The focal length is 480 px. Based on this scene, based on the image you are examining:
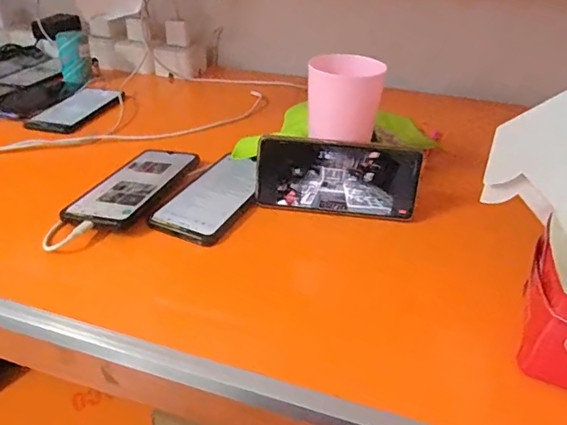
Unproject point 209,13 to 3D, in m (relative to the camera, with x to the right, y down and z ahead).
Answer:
(-0.145, -0.389, 0.944)

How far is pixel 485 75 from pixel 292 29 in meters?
0.408

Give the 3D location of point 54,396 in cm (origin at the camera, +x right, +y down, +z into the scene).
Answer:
(-52.9, 42.5, 110.3)

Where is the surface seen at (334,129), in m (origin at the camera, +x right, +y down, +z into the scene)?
(0.053, -0.086, 0.504)

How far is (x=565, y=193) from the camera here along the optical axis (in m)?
0.387

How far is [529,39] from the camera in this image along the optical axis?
92.5cm

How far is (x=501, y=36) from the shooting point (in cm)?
94.9

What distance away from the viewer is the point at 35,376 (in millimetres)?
1099

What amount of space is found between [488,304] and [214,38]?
773 millimetres

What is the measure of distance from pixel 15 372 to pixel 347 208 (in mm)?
975

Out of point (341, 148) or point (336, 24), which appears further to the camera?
point (336, 24)

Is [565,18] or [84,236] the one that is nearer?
[84,236]

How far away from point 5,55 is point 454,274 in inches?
36.71

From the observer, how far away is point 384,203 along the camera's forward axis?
512 millimetres

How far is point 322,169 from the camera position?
0.508m

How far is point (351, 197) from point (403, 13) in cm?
64.0

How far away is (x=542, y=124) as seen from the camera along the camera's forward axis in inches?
14.81

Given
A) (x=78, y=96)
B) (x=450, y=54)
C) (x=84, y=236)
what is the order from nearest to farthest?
(x=84, y=236), (x=78, y=96), (x=450, y=54)

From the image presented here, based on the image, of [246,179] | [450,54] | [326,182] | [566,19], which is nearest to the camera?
[326,182]

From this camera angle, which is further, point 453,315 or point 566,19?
point 566,19

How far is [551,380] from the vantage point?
1.118 ft

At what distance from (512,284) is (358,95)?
0.748 feet

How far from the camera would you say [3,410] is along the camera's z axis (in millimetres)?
1076
